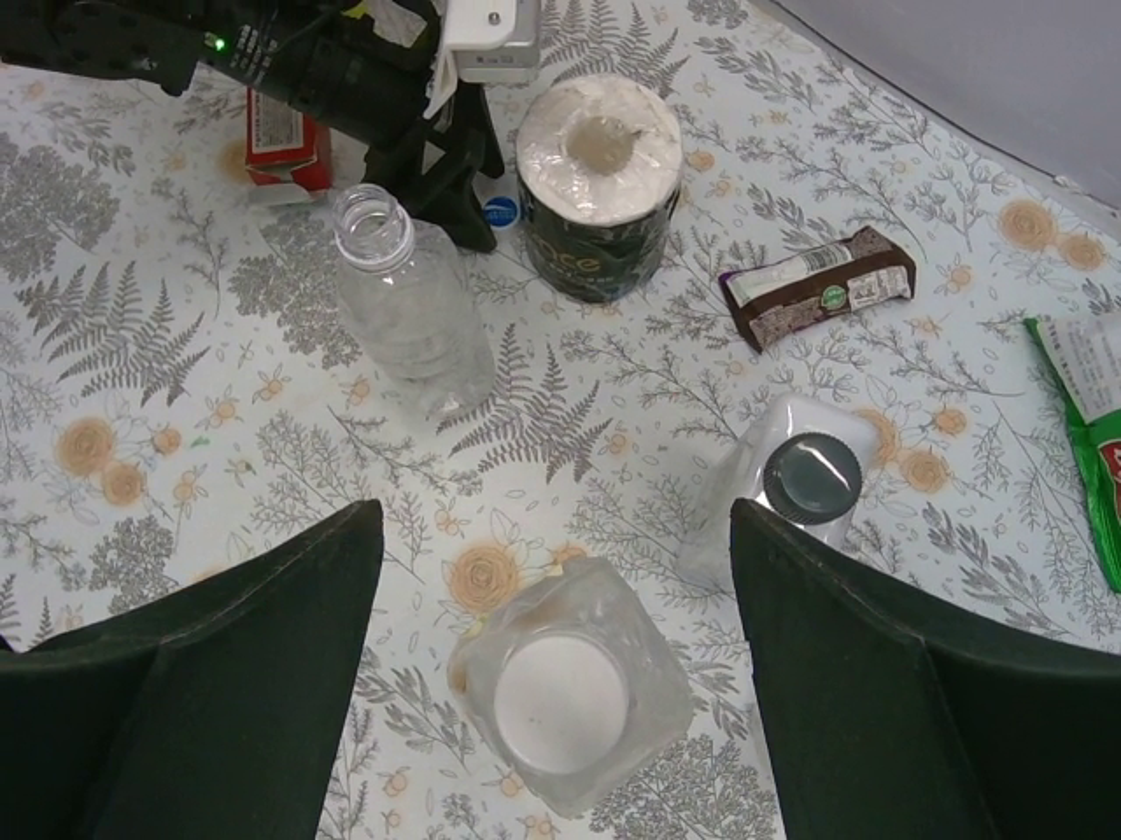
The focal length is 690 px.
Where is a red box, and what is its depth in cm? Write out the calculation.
Pixel: (286, 140)
Edges: (248, 140), (330, 143)
Span in the image = √((330 − 248)² + (143 − 140)²) = 82 px
Actual span ≈ 5.5 cm
Depth = focal length × actual span / span in the image = 690 × 5.5 / 82 = 46.3 cm
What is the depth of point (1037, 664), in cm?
6.3
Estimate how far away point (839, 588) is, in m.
0.093
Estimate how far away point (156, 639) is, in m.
0.074
